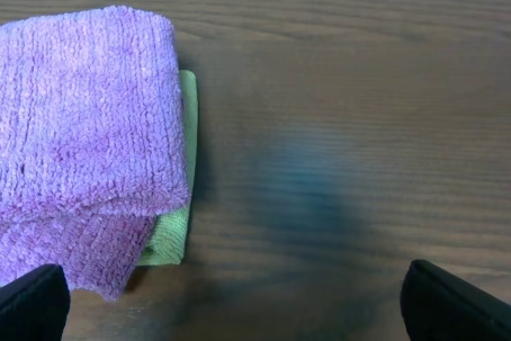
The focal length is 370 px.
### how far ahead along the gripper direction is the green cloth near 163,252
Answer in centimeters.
7.4 centimeters

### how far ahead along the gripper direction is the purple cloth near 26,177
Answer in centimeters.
6.2 centimeters

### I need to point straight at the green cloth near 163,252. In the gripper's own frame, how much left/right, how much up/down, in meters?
Left by 0.032 meters / down by 0.057 meters

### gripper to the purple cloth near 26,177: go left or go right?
Left

